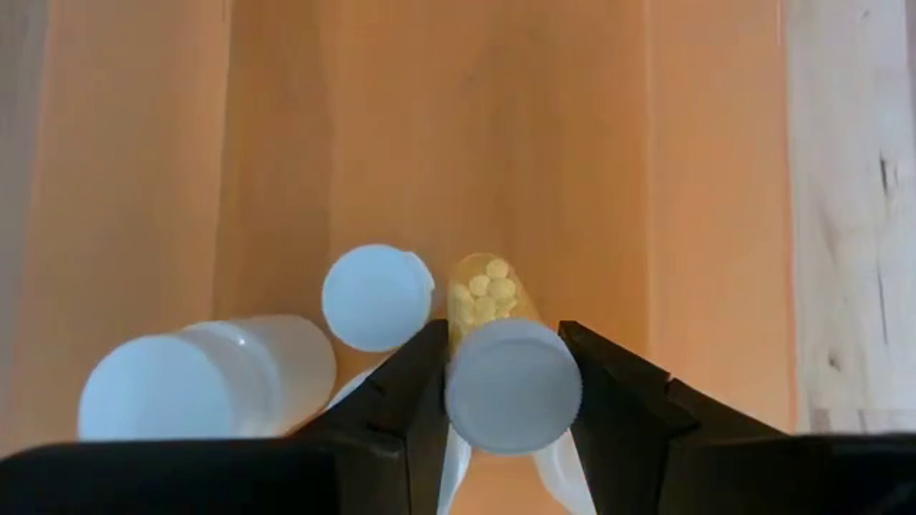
**Please report the distance between the lens and the round cap at (158, 398).**
10.3 cm.

**please estimate depth for the white cap at (513, 388)**
8.4 cm.

**Planning a pinch grasp on the white cap at (513, 388): how wide is it?**
2.5 cm.

**Tell me the distance between the round cap at (158, 398) and the white cap at (513, 388).**
8.0 cm.

